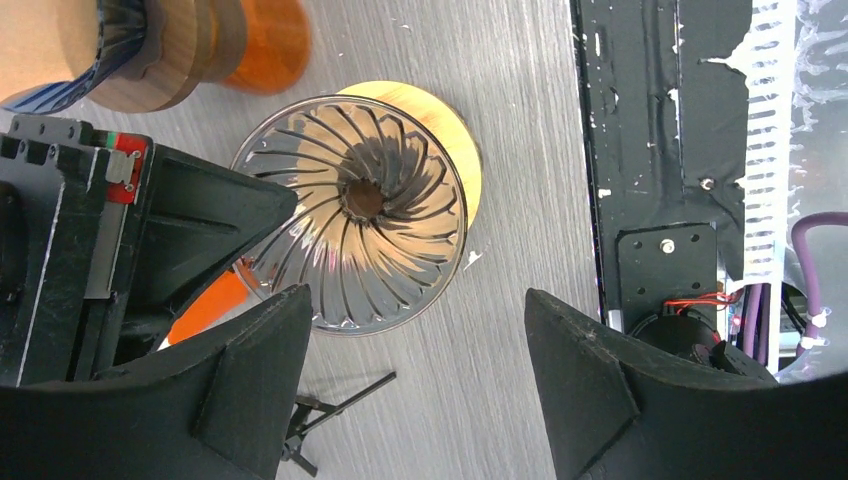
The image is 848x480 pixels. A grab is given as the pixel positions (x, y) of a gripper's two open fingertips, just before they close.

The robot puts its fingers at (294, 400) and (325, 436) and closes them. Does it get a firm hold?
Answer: Yes

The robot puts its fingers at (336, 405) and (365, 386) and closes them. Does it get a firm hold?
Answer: No

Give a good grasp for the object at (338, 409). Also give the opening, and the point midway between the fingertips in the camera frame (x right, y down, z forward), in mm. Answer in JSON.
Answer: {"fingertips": [[344, 383], [359, 406]], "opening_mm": 30, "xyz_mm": [-73, 157, 444]}

